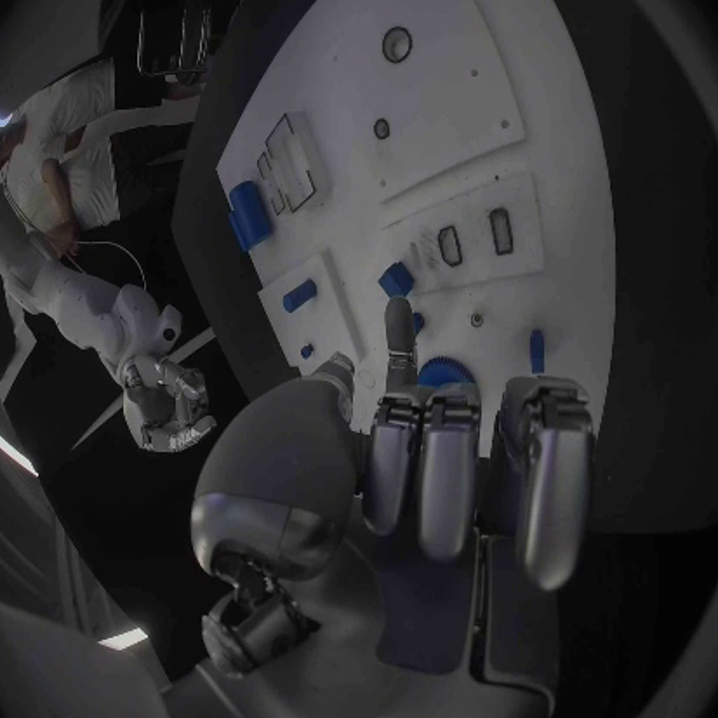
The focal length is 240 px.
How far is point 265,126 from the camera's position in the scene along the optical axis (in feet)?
0.639

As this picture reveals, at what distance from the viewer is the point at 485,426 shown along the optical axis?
0.214m

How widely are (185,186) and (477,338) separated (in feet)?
1.818

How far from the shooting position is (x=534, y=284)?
13.5cm

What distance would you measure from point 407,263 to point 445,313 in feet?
0.154

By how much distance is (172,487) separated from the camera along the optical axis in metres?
0.978

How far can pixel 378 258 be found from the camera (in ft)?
0.671

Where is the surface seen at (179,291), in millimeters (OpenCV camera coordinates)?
(-1097, -338, 1193)

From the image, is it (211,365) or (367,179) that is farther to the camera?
(211,365)

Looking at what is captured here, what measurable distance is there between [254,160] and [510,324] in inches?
11.59

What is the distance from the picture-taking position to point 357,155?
0.167 meters

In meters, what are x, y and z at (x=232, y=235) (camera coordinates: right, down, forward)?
(-0.204, -0.161, 0.333)

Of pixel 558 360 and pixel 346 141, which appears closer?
pixel 558 360

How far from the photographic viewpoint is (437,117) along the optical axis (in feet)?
0.380

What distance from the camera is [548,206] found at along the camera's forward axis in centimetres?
10.8

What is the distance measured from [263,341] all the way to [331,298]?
0.245m

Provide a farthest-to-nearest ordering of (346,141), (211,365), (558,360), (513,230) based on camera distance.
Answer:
(211,365) → (346,141) → (558,360) → (513,230)

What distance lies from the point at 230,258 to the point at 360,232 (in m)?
0.288

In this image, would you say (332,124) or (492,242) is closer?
(492,242)

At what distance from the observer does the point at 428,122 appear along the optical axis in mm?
120

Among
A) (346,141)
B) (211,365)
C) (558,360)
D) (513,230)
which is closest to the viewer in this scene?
(513,230)

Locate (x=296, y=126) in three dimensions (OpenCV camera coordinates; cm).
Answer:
(-5.3, -16.2, 16.4)

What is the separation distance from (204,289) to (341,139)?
0.514 m
